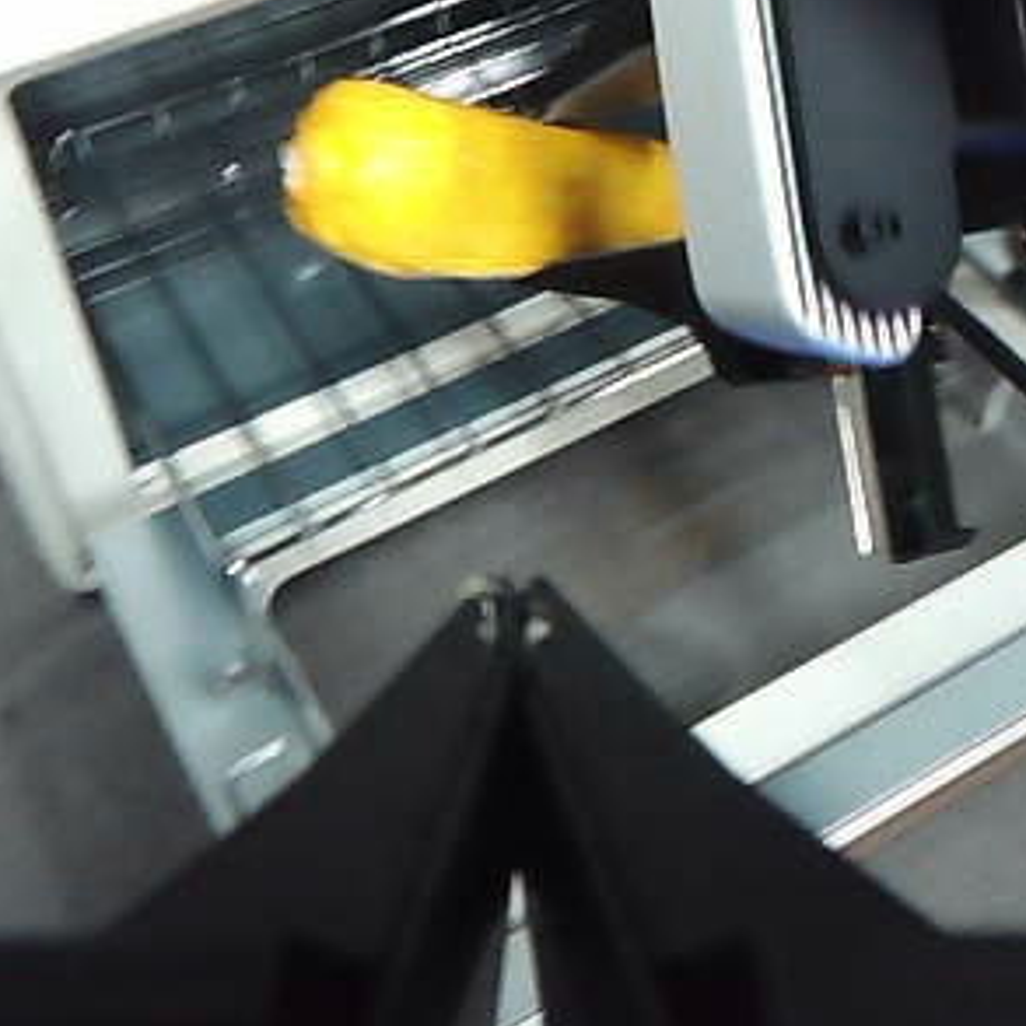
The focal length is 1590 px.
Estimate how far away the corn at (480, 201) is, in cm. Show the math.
Physical span ≈ 3.1 cm
Endpoints: (464, 277), (500, 110)
Span in the image = sqrt((500 - 464)^2 + (277 - 110)^2) = 171 px
Depth = focal length * physical span / span in the image = 1590 * 3.1 / 171 = 28.8 cm
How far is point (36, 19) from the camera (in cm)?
29.8
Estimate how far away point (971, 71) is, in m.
0.24
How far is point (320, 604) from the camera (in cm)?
45.0
